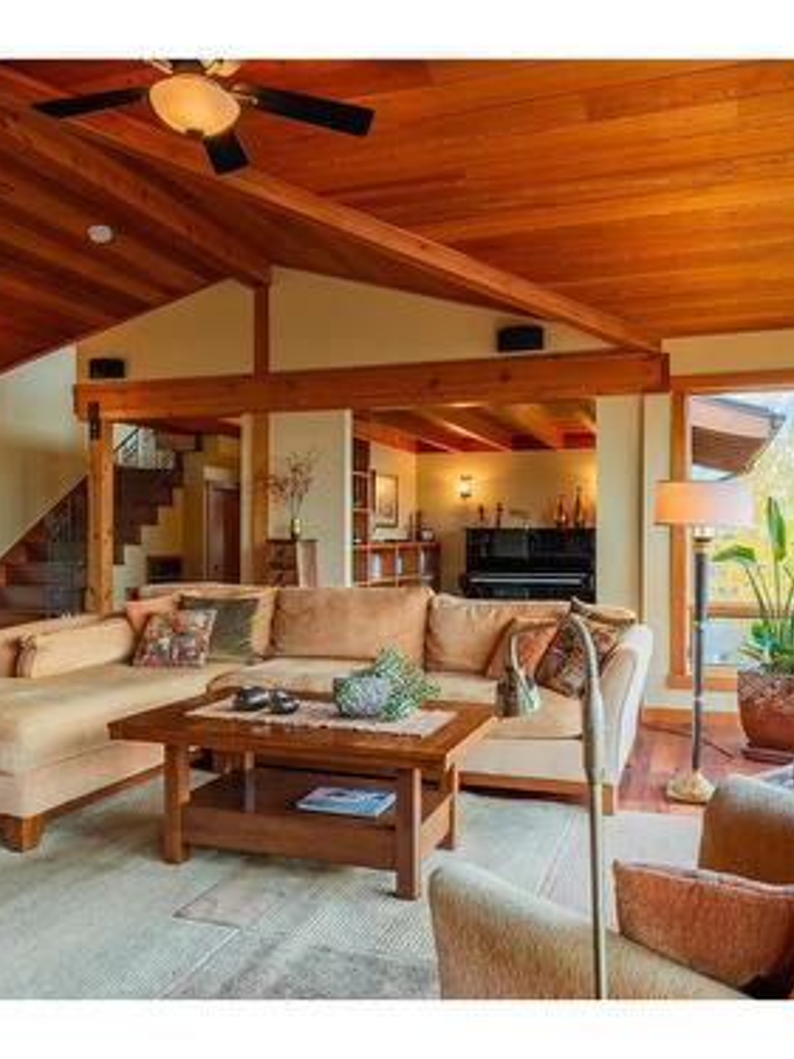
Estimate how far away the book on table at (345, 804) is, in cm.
286.9
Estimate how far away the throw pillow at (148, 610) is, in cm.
452.9
